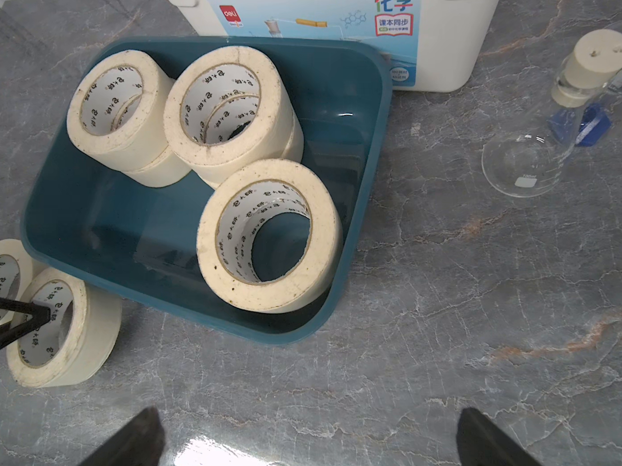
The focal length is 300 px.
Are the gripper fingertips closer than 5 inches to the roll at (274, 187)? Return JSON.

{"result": false}

